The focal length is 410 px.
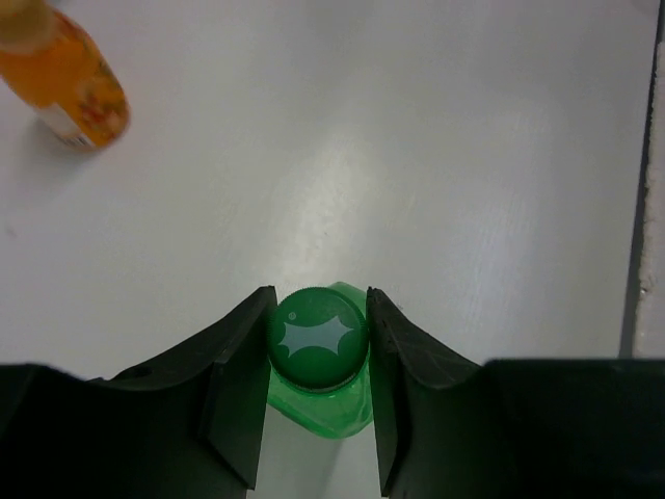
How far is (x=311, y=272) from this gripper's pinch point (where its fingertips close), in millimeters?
161

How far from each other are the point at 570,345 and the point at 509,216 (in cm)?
11.4

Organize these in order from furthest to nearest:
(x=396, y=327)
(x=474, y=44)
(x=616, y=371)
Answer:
(x=474, y=44) > (x=396, y=327) > (x=616, y=371)

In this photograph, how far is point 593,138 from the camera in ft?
1.253

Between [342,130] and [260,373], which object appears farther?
[342,130]

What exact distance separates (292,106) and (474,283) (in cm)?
21.3

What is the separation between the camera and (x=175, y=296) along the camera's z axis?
0.292m

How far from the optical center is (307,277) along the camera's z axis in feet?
1.011

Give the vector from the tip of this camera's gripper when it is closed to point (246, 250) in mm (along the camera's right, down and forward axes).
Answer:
(-61, -19, 160)

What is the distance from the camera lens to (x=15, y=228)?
0.293m

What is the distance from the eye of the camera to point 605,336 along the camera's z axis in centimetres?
32.4

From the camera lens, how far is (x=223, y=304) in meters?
0.295

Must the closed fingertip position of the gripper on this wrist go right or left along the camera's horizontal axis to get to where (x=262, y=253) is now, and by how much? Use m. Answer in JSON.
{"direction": "left", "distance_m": 0.049}

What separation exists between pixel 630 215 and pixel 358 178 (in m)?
0.247

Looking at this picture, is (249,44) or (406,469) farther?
(249,44)

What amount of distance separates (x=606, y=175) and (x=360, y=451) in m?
0.325

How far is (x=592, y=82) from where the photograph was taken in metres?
0.402

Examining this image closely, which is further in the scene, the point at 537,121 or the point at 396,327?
the point at 537,121

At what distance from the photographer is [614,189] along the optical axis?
36.8 centimetres

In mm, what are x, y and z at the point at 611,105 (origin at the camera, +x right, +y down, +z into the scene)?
(271, -142, 397)

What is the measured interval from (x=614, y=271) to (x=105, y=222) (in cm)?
41.3

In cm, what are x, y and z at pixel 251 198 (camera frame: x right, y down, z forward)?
(-6.7, -4.1, 32.2)

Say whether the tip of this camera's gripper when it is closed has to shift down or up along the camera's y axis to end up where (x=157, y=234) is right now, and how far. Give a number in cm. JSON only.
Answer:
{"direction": "up", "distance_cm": 3.0}

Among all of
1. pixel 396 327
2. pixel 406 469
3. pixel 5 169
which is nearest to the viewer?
pixel 406 469

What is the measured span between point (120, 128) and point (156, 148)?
3.0cm

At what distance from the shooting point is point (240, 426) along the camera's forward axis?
0.310 feet

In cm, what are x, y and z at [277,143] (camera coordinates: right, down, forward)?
(-4.9, -8.8, 33.9)
